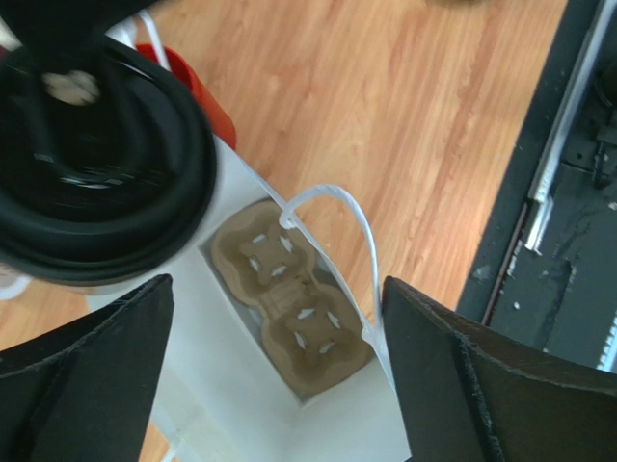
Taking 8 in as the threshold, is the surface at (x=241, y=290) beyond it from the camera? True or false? true
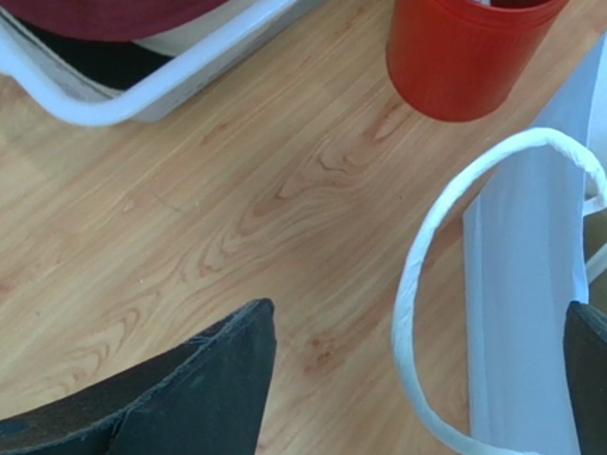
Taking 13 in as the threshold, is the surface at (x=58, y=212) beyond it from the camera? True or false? true
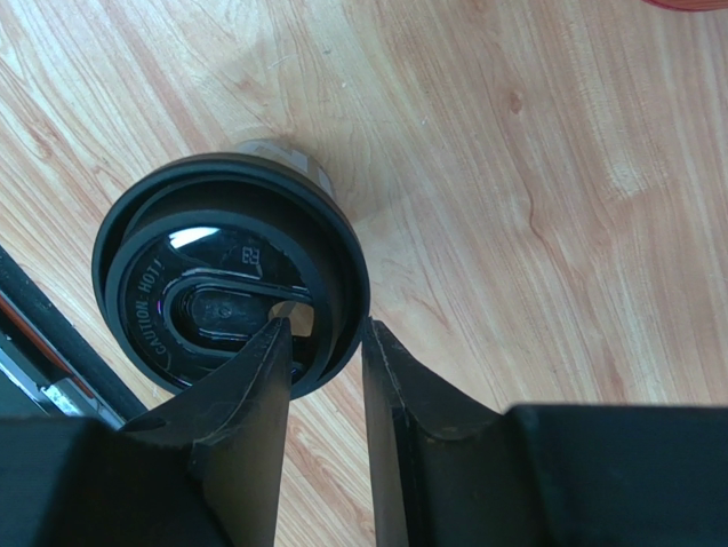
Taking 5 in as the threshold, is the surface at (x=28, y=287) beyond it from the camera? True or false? true
